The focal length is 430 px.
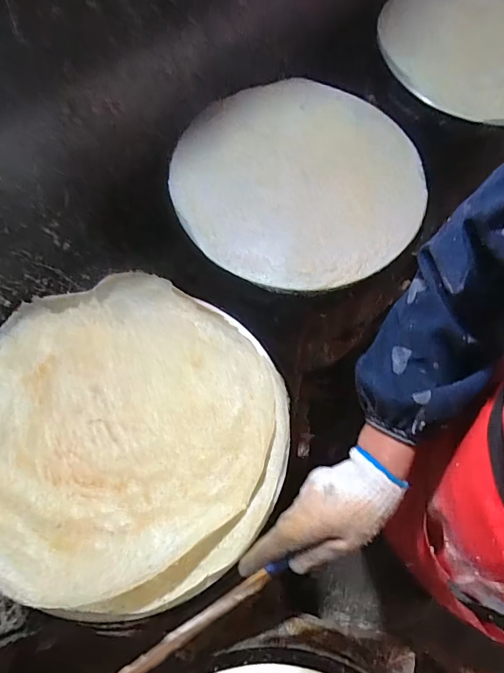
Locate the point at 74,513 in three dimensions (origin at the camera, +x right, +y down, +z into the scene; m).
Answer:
(-0.195, 0.198, 0.491)

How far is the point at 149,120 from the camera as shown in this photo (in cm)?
85.1

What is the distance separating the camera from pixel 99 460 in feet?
1.674

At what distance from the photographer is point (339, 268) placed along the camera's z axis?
0.633 metres

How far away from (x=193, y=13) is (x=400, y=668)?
1.246 meters

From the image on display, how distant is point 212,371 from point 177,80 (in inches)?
22.32

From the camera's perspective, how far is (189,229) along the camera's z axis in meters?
0.664

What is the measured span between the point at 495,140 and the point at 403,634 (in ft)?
3.982

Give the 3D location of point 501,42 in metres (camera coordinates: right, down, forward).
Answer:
(0.521, -0.607, 0.904)

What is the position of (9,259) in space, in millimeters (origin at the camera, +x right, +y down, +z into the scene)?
(-442, -137, 868)

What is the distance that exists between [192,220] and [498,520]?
0.544 m

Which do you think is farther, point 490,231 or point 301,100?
point 301,100

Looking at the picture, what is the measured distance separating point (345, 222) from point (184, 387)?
0.349 m

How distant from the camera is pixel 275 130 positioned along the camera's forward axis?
731 millimetres

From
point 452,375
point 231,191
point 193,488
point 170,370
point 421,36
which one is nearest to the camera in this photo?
point 452,375

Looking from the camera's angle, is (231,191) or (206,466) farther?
(231,191)

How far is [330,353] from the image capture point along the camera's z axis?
942mm

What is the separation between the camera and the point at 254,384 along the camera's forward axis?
1.782 feet

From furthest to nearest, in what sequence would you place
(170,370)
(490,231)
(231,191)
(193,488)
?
(231,191), (170,370), (193,488), (490,231)

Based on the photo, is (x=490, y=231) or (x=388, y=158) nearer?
(x=490, y=231)

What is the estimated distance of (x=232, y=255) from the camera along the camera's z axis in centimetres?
64.5

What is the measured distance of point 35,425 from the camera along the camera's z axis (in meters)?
0.542

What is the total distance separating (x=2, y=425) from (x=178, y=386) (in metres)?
0.211
